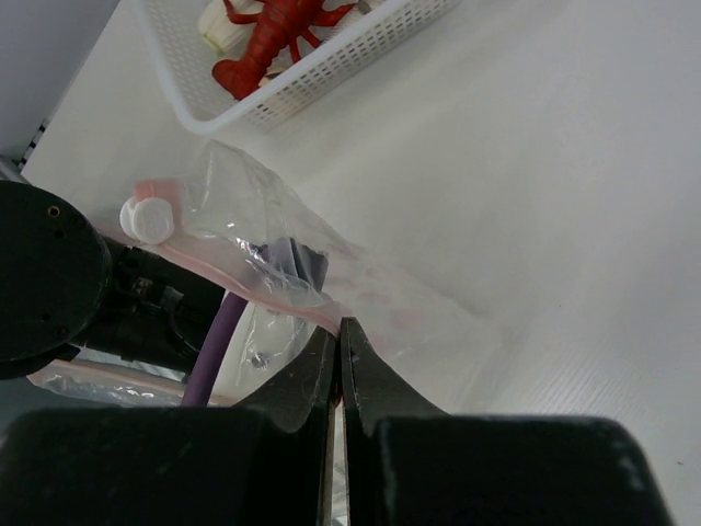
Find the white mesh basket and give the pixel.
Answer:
(329, 77)

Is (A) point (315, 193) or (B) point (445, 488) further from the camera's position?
(A) point (315, 193)

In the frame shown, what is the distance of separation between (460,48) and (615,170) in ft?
0.65

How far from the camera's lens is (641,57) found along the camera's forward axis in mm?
394

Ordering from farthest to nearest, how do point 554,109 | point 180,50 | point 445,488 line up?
point 180,50, point 554,109, point 445,488

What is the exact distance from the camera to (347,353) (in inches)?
4.22

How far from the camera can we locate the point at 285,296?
14.7 cm

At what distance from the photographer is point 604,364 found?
0.37 meters

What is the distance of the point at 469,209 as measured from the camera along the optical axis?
1.399 feet

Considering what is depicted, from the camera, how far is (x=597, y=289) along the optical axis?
1.253 feet

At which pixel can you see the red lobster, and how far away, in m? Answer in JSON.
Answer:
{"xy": [279, 33], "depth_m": 0.451}

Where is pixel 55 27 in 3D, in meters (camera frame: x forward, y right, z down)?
(0.643, -0.447, -0.362)

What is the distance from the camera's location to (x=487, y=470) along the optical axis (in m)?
0.03

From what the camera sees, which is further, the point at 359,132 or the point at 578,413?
the point at 359,132

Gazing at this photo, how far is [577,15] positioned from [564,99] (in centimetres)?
8.6

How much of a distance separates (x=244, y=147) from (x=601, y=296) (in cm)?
41.7

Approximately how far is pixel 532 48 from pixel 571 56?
3.7 cm

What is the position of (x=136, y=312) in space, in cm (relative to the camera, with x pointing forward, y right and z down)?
(19.2, -9.6, 2.1)

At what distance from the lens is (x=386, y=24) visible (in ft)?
1.34
